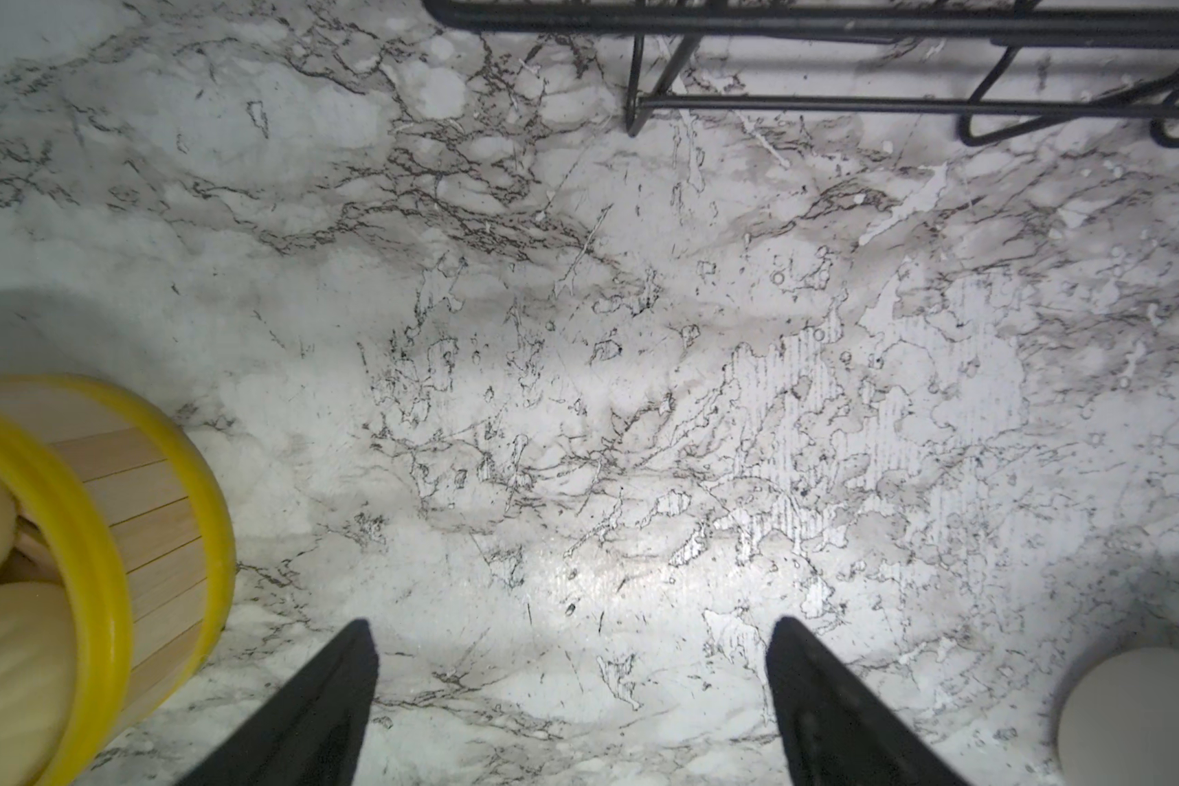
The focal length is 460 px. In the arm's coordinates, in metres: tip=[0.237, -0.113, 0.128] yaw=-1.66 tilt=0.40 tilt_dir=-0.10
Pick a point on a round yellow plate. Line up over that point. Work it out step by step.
Round yellow plate: at (101, 534)
Spot straight below the gripper: (559, 477)
Error right in the picture ≈ -0.169 m
Error up in the picture ≈ -0.005 m
Picture right, in the arm's axes = (cos(yaw), sin(yaw)) = (cos(-1.66), sin(-1.66)) = (-0.089, -0.996)
Picture up, in the arm's axes = (-sin(yaw), cos(yaw)) = (0.996, -0.089)
Move = error right × picture right + error up × picture up = -0.169 × (-0.089, -0.996) + (-0.005) × (0.996, -0.089) = (0.010, 0.169) m
Target = tip + move = (0.237, -0.113) + (0.010, 0.169) = (0.247, 0.056) m
Length of the move = √(0.010² + 0.169²) = 0.169 m
Lined up before the move (within 0.02 m)? 0.169 ≥ 0.02, so no
